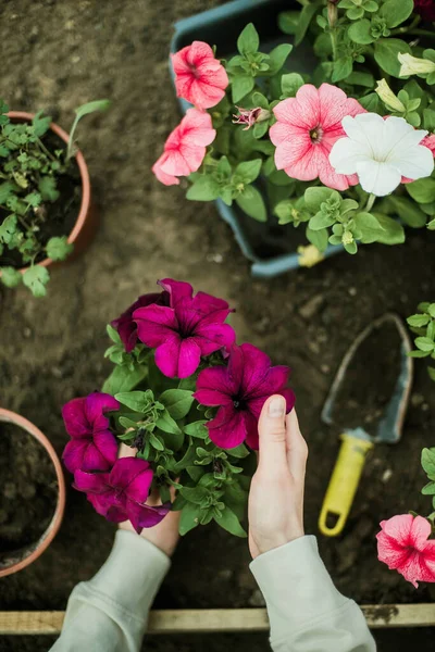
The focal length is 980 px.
If I'm looking through this camera, how far away is the garden trowel at pixel x=364, y=409?
Options: 2.40 meters | 3.38 meters | 1.21 meters | 1.70 meters
1.21 meters
Would the blooming petunia plant at pixel x=173, y=415 be farther from the viewpoint than the surface at x=78, y=65?
Options: Yes | No
No
Need depth of the surface at x=44, y=404 from the camera.
Options: 0.75 meters | 1.23 meters
1.23 meters
The blooming petunia plant at pixel x=173, y=415 is how far from the garden trowel at pixel x=364, y=409?
Options: 0.34 meters | 0.22 meters
0.34 meters
The surface at x=398, y=421 and the surface at x=44, y=404: distance?
Options: 0.44 meters | 0.74 meters
0.44 meters
Distance of the surface at x=78, y=65 relative to the surface at x=58, y=16?
Options: 0.07 meters | 0.31 meters | 0.04 meters | 0.15 meters
0.07 meters
Depth of the surface at x=398, y=421 from the viewer?
Options: 2.51 meters | 1.19 meters
1.19 meters
Range to the surface at x=58, y=16?
Options: 1.28 meters | 5.26 meters | 0.63 meters | 2.59 meters
1.28 meters
